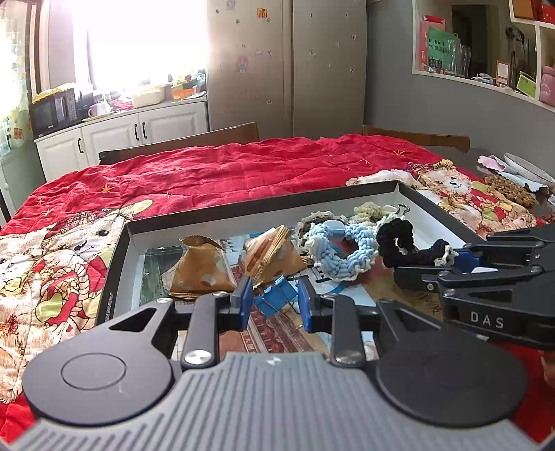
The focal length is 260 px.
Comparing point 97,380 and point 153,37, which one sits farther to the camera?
point 153,37

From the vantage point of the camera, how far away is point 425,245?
23.8cm

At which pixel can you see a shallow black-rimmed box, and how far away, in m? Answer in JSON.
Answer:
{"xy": [264, 203], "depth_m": 0.257}

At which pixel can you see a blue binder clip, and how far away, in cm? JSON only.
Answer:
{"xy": [276, 298], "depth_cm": 14.5}

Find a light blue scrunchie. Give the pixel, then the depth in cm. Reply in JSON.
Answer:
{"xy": [347, 248], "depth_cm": 20.6}

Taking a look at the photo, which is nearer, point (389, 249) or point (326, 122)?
point (389, 249)

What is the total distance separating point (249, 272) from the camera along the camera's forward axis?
19.4 cm

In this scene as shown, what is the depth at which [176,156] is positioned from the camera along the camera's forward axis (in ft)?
1.542

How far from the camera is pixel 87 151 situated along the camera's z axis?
138.8 cm

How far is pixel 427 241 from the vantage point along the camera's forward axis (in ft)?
0.794

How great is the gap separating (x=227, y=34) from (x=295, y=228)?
1.230m

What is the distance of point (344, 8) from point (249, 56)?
63.6cm

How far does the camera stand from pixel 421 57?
0.928 metres

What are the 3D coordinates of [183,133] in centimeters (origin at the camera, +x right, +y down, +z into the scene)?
(-59.8, -57.1, 154.4)

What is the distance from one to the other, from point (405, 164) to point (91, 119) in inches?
70.57

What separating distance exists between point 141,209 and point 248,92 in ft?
3.603

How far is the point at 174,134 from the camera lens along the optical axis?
1.533 metres

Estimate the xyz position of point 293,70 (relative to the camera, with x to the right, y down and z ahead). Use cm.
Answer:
(9.7, -78.9, 119.9)

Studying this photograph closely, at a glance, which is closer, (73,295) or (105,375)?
(105,375)

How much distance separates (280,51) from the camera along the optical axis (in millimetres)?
1127
